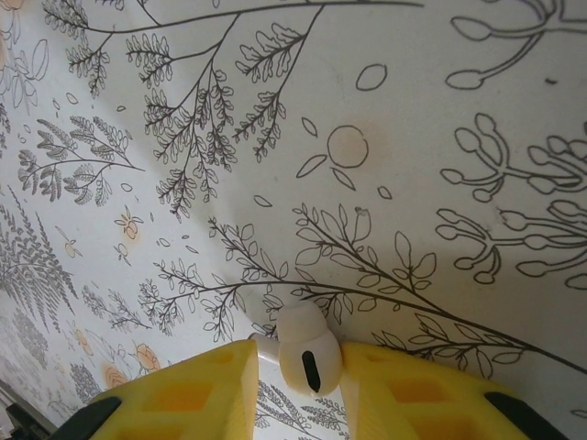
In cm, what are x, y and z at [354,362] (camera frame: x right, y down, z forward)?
(1.3, 3.1, 7.8)

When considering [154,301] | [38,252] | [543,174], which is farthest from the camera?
[38,252]

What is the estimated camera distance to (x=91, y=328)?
7.66 inches

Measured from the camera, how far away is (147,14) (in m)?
0.091

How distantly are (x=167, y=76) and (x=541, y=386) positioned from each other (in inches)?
4.32

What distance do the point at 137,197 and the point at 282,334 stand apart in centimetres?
7.1

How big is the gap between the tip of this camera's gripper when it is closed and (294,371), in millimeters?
9

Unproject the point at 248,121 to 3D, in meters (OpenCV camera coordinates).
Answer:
(-0.011, -0.023, 0.084)

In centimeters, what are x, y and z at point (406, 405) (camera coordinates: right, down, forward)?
(1.9, 3.2, 6.0)

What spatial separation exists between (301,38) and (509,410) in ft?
0.248

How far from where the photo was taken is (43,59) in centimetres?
12.7

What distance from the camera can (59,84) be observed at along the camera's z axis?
5.00 inches

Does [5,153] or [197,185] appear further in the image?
[5,153]

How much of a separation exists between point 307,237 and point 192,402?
43 mm

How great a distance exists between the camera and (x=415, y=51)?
0.194 feet

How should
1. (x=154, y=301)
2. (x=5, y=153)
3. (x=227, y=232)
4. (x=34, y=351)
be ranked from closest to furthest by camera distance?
(x=227, y=232), (x=154, y=301), (x=5, y=153), (x=34, y=351)

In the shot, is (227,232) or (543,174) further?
(227,232)

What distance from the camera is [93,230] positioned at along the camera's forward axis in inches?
5.97

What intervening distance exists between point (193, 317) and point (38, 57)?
11.0 centimetres

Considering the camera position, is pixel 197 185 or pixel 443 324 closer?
pixel 443 324

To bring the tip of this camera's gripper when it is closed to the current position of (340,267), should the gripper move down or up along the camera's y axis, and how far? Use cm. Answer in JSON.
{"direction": "up", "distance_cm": 2.5}

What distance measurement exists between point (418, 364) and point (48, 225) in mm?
186

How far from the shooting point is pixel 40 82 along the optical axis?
133mm

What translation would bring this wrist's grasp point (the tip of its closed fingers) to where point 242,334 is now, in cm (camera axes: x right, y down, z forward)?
(-1.8, 0.1, 2.2)

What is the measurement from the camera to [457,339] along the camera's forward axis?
0.239 ft

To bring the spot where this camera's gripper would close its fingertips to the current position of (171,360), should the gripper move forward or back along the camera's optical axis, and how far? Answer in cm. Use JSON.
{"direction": "forward", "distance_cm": 5.8}

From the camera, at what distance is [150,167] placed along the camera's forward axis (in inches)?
4.42
